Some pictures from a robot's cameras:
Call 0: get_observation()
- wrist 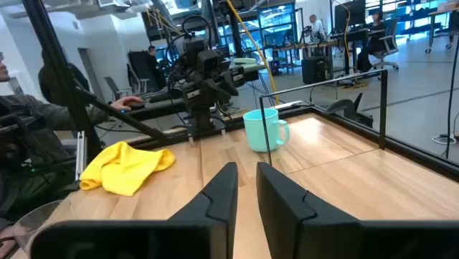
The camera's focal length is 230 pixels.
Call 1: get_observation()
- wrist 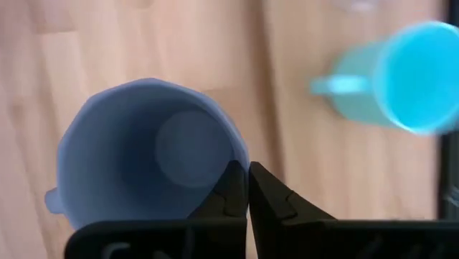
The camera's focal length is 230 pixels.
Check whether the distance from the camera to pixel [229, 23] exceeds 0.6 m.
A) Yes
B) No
B)
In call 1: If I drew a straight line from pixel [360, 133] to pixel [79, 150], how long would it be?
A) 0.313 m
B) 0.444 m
A)
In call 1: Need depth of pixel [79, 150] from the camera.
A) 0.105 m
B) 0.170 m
A)
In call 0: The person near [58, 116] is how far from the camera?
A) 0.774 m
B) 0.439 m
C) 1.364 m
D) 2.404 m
A)
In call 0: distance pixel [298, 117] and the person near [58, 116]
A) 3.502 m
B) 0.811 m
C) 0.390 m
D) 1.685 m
B)
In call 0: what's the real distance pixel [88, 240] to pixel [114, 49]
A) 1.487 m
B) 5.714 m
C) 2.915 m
B)
